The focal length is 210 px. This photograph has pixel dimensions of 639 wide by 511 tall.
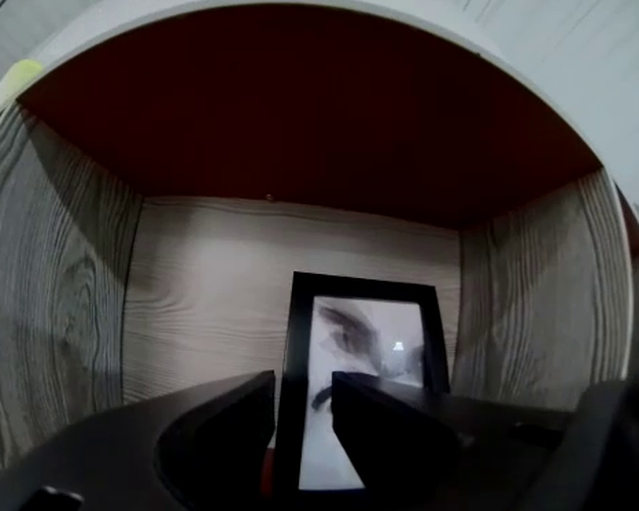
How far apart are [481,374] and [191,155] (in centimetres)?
25.3

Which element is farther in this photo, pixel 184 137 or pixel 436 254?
pixel 436 254

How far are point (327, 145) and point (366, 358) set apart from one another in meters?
0.13

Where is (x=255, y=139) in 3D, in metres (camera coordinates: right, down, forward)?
(-0.031, -0.059, 0.094)

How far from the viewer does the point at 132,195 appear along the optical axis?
0.441 feet

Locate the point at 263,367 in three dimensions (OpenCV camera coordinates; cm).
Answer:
(-4.1, 8.4, 13.8)

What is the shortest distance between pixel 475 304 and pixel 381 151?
0.476 feet

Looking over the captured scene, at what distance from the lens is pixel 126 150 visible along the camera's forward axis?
0.290 ft

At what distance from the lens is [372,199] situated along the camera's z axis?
5.82 inches

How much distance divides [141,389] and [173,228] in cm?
14.5

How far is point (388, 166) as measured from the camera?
4.27 inches

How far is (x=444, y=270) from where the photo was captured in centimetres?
17.2

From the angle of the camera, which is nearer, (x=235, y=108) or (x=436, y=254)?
(x=235, y=108)

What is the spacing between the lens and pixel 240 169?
4.73 inches

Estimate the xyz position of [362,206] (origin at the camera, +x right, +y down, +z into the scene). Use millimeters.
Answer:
(34, -39, 160)

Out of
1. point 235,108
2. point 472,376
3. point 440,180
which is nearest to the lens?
point 235,108

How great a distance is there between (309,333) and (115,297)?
159 mm

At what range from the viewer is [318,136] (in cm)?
9.1

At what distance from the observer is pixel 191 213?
15.3cm

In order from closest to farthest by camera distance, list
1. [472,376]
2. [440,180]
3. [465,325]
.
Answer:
[440,180], [472,376], [465,325]

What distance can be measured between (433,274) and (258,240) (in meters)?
0.15

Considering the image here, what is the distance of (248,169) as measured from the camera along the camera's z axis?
0.12 m

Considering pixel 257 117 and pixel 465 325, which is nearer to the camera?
pixel 257 117
